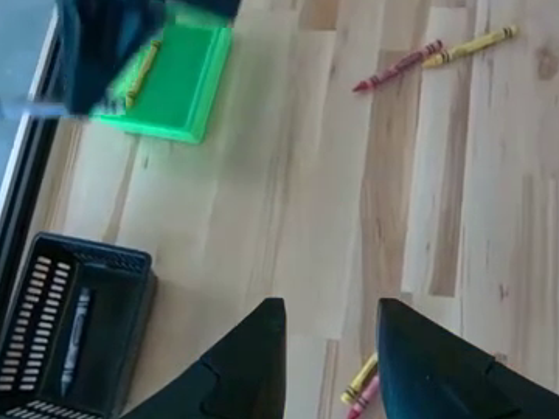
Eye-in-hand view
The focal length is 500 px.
A string stretched from the point at (325, 342) to the point at (322, 183) would measure 14.1cm.
The point at (269, 391) is at a depth of 7.2cm.
From the lens, the point at (519, 393) is about 6.3cm away.
